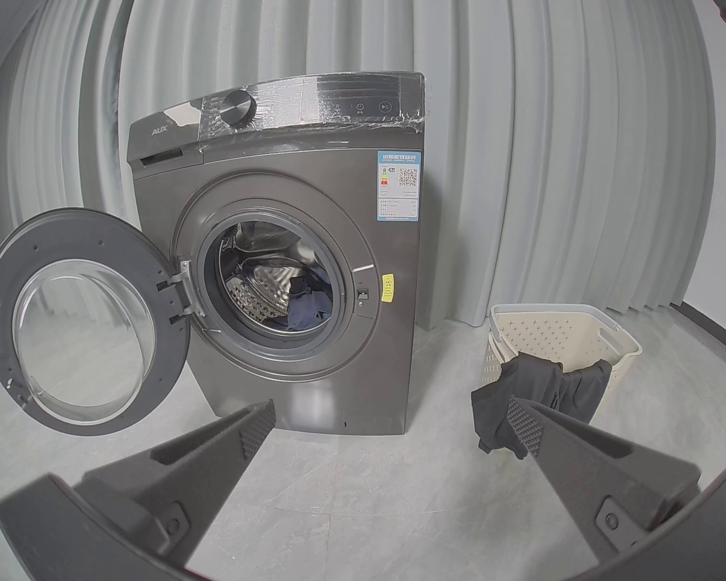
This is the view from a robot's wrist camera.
distance camera the spot at (335, 464)
Round it.
59 centimetres.

Depth estimate for the spot at (307, 460), please. Round it.
60 centimetres.

Report the depth value at the spot at (371, 443). Round it.
64 centimetres.

Depth estimate for the spot at (319, 206), please. Round it.
40 centimetres.

the spot at (442, 433) vs the spot at (344, 171), which is further away
The spot at (442, 433).

What's the camera's distance to the spot at (549, 101)? Round it.
64 centimetres.

